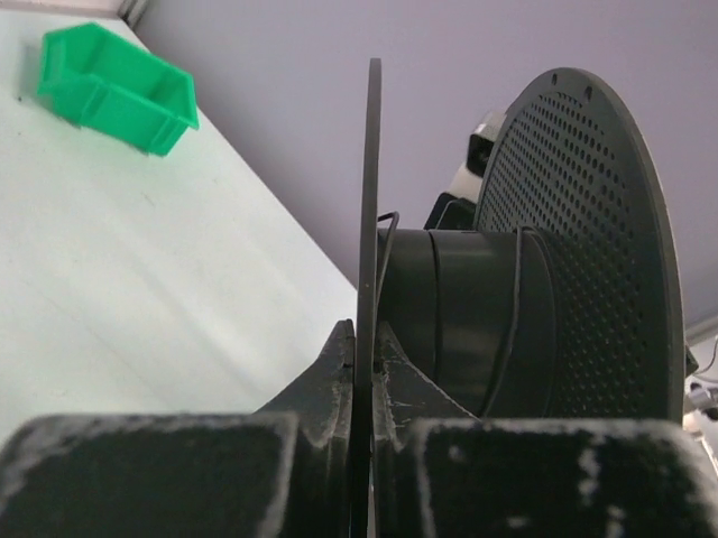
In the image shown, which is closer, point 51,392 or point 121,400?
point 51,392

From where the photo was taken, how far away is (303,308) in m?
0.744

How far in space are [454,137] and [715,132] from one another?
1.200 feet

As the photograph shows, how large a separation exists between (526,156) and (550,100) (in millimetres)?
23

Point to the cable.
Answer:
(516, 294)

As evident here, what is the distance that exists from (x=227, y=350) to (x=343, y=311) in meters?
0.259

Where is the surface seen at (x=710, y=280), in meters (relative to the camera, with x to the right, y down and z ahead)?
(0.545, 0.018, 0.729)

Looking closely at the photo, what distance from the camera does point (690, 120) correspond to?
663 millimetres

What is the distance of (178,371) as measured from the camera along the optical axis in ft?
1.739

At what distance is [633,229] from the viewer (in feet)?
0.364

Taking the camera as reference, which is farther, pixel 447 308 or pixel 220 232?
pixel 220 232

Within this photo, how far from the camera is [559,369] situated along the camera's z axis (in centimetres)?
14.2

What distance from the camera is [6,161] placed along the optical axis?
523 millimetres

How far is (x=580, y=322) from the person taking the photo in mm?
131

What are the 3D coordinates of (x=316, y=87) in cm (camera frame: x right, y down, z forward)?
(-7.2, -30.9, 82.6)

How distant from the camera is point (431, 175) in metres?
0.820

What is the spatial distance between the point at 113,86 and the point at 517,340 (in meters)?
0.609
